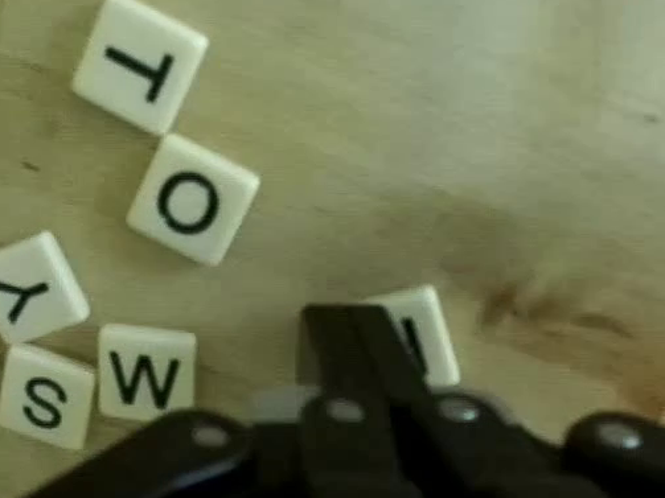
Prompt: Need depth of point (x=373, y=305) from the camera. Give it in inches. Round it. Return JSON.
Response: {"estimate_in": 7}

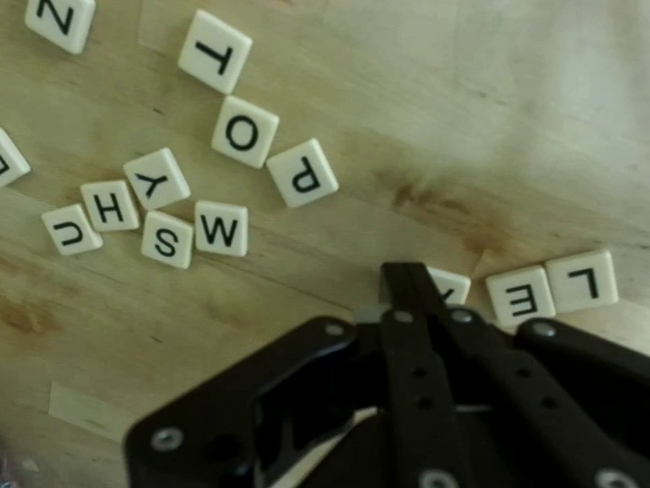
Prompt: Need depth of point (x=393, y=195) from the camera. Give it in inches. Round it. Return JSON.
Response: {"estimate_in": 7}

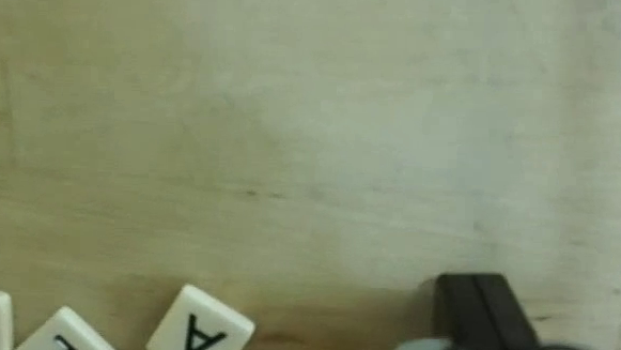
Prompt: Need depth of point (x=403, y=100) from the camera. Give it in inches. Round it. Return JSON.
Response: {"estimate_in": 6}

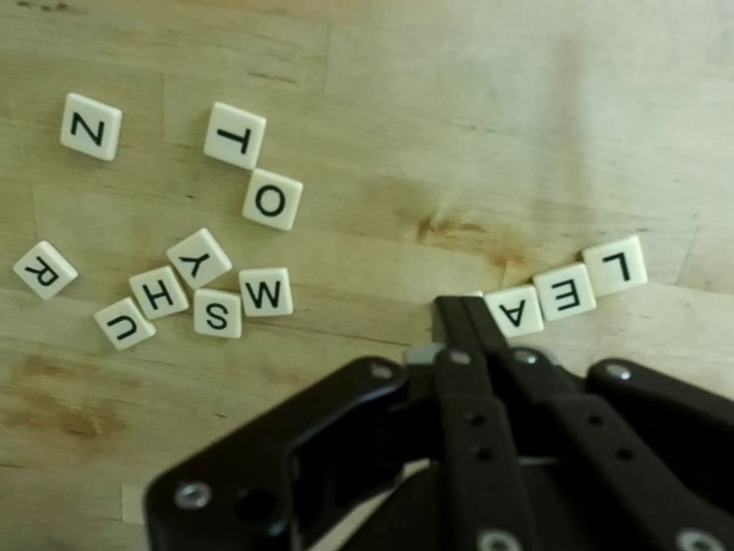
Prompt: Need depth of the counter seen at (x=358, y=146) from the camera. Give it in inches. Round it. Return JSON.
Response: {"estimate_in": 8}

